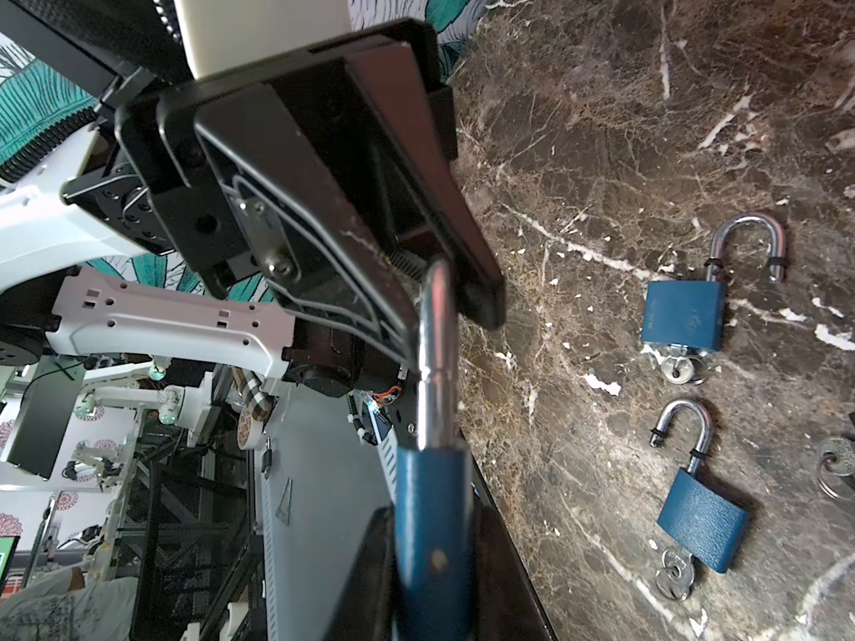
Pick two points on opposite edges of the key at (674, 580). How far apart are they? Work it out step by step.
Real size ≈ 2.8 cm
Edge pixels: (669, 598), (684, 550)
Apparent size = √((684 - 669)² + (598 - 550)²) = 50 px
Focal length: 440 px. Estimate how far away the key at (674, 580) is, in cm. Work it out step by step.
Depth = focal length × real size / apparent size = 440 × 2.8 / 50 = 24.6 cm
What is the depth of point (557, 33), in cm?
46.5
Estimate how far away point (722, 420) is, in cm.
25.4
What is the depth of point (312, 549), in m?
0.611
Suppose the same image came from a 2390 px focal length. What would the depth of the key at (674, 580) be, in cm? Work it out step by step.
Depth = focal length × real size / apparent size = 2390 × 2.8 / 50 = 133.8 cm
